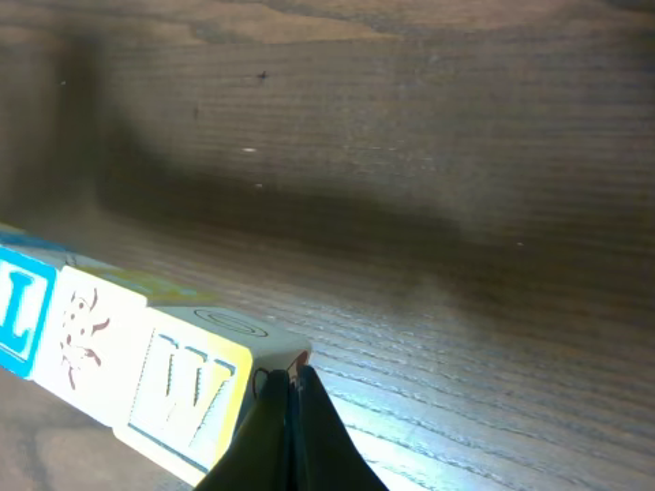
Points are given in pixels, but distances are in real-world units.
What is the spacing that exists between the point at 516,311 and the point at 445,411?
0.140 feet

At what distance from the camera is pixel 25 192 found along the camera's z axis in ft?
0.80

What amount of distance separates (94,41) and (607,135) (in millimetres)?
255

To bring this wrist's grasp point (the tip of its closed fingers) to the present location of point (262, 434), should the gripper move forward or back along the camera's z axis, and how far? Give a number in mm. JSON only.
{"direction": "back", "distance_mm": 26}

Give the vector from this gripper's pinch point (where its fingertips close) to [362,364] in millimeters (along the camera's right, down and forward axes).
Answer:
(23, 11, 78)

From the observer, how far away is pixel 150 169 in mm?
216

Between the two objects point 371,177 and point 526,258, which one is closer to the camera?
point 526,258

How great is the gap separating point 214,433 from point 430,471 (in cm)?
10.4

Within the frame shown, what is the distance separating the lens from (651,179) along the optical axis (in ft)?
0.50

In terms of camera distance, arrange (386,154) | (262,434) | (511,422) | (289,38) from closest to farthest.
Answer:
1. (262,434)
2. (511,422)
3. (386,154)
4. (289,38)

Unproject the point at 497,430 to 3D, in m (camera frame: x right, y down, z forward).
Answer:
(0.057, 0.063, 0.156)

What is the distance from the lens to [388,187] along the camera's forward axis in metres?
0.18

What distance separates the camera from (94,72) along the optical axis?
0.24 metres

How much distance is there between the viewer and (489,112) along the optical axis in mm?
170

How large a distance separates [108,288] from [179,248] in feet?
0.35

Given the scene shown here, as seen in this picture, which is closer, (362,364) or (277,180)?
(362,364)

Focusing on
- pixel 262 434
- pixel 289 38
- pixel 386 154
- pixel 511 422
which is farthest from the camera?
pixel 289 38

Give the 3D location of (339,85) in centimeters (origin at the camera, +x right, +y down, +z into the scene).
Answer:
(0.4, -6.9, 19.0)

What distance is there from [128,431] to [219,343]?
0.03m

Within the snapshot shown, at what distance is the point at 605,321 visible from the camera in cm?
15.1

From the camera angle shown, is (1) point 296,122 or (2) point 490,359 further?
(1) point 296,122

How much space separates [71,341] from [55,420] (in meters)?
0.15

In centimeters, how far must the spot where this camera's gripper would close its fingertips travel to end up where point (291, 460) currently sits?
2.5

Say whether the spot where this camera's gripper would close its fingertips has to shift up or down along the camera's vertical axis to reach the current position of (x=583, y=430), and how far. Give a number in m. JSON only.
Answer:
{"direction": "down", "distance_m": 0.024}

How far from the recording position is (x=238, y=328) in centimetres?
10.0

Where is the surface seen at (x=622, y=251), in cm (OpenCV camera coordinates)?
(9.4, 0.2, 15.2)

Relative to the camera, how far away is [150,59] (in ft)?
0.74
